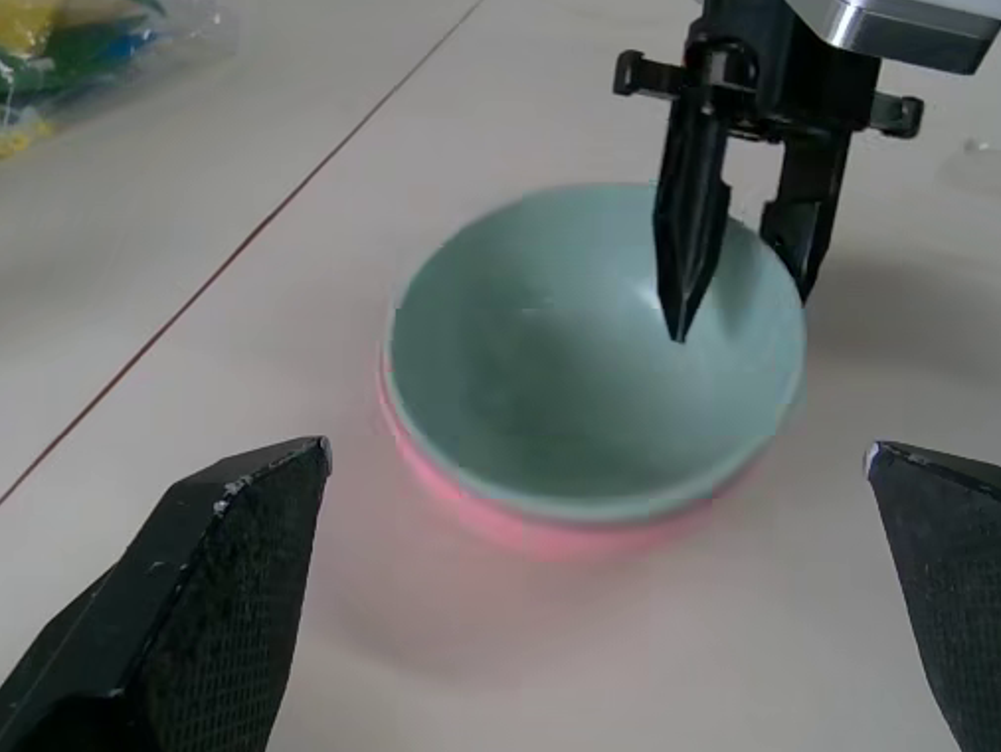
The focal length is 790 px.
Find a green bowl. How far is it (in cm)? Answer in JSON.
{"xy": [537, 378], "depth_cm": 27.6}
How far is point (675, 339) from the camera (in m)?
0.249
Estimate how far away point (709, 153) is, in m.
0.231
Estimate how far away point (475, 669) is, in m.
0.222
